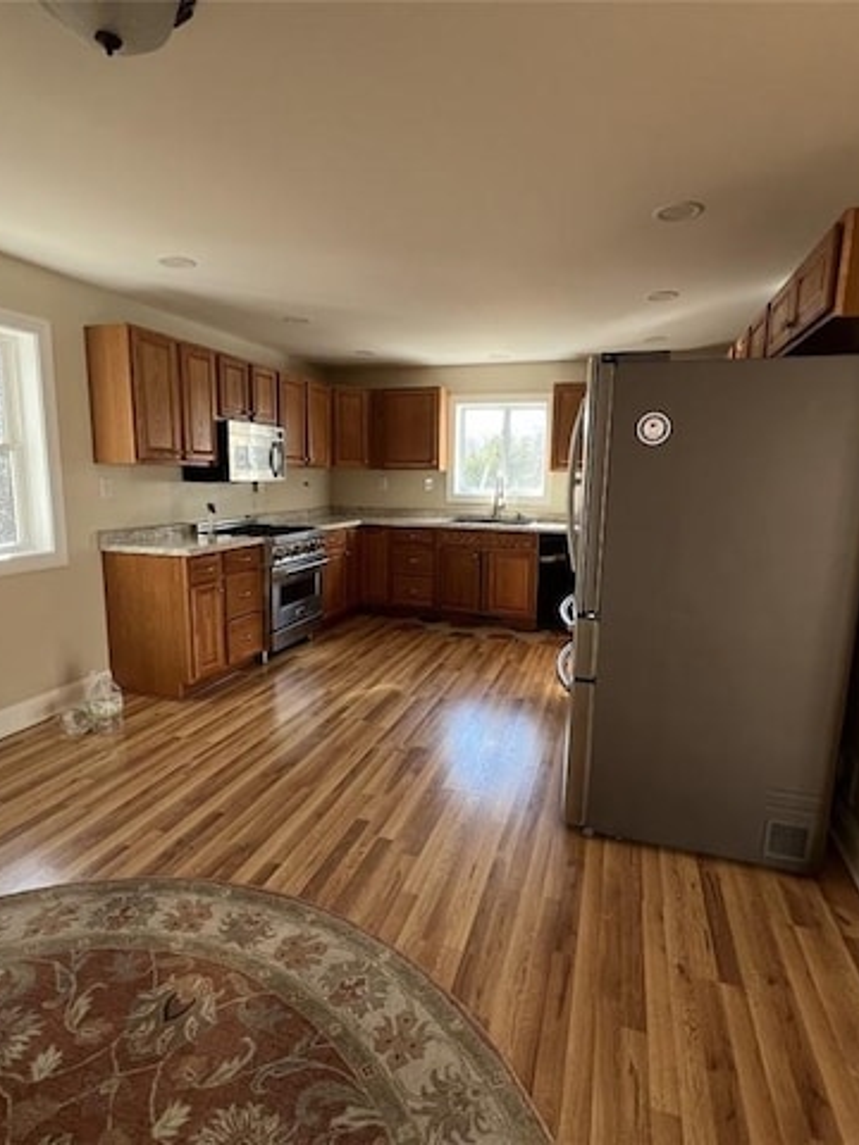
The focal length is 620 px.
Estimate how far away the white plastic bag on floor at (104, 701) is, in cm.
332.8
